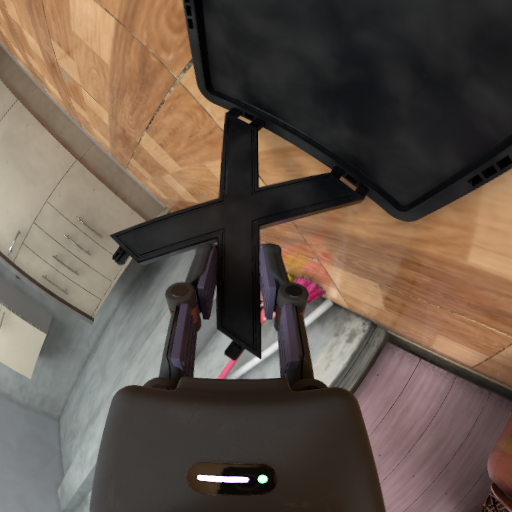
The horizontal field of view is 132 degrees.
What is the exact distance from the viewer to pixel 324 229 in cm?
31.4

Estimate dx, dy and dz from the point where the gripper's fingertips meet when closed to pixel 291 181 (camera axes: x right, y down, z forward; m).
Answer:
(0.037, -0.065, 0.022)

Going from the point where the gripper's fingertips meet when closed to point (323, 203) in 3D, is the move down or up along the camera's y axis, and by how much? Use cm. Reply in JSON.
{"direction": "up", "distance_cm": 4.9}

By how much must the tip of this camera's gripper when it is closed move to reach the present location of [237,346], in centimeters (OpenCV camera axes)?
(-0.1, 4.9, 0.0)

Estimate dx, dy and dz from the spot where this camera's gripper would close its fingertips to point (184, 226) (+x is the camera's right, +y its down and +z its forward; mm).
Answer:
(-38, -30, 11)

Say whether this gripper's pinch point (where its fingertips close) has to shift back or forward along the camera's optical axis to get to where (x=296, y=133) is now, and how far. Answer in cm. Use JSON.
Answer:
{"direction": "forward", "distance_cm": 2.9}

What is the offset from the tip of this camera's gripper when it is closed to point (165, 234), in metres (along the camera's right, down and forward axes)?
(-0.052, -0.025, 0.009)

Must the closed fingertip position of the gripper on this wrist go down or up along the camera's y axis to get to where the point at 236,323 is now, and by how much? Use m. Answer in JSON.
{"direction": "down", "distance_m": 0.033}

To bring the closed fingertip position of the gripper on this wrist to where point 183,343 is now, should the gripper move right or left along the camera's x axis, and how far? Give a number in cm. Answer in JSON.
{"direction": "left", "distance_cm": 1.7}

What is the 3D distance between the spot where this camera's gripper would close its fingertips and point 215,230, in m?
0.034

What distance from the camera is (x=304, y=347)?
0.274 feet

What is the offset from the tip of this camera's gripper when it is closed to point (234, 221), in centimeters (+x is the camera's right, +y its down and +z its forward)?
(-0.4, -3.3, 1.3)

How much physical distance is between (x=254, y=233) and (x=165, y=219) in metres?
0.064

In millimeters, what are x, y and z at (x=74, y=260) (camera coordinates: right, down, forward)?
(-1061, 26, 993)

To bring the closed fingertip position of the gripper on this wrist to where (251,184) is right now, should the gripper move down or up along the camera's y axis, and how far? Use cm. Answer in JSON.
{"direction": "up", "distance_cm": 6.2}

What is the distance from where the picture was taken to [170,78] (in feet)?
0.645

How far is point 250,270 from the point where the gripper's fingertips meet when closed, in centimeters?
1.1

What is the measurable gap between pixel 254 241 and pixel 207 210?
0.129 ft

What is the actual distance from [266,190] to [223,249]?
0.053 m

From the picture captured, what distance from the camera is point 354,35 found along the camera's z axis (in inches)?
2.64
